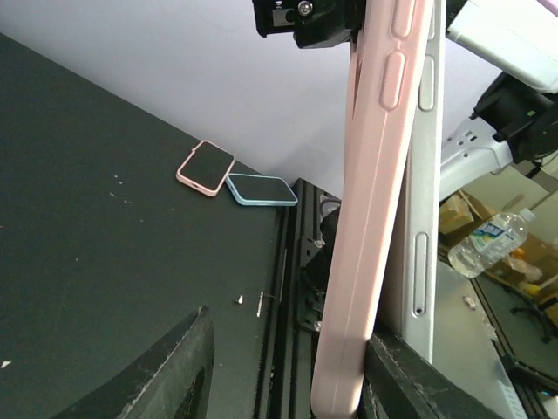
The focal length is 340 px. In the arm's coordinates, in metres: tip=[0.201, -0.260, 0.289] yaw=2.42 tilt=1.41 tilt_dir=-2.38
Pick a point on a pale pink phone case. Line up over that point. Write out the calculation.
Pale pink phone case: at (388, 51)
Where the gripper would land: (282, 330)
Offset right in the picture: about -0.014 m, ignoring height (the point only appears right of the landing spot because of the viewpoint)
Offset up in the picture: about 0.018 m
Picture right, in the arm's axes = (cos(yaw), sin(yaw)) = (cos(2.42), sin(2.42)) = (-0.751, 0.661)
Picture up, in the arm's axes = (-sin(yaw), cos(yaw)) = (-0.661, -0.751)
Move = offset right * picture right + offset up * picture up = -0.014 * (-0.751, 0.661) + 0.018 * (-0.661, -0.751) = (-0.001, -0.023) m
Target = tip + move = (0.201, -0.260) + (-0.001, -0.023) = (0.200, -0.283) m
Length of the move = sqrt((-0.001)^2 + (-0.023)^2) = 0.023 m
Lined up already (within 0.02 m)? 0.023 >= 0.02, so no
